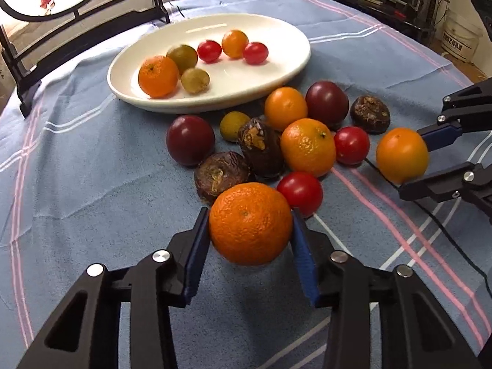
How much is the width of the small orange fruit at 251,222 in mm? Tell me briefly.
41 mm
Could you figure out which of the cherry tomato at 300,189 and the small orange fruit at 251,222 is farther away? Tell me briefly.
The cherry tomato lies farther out.
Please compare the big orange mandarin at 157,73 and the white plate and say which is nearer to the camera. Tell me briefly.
the big orange mandarin
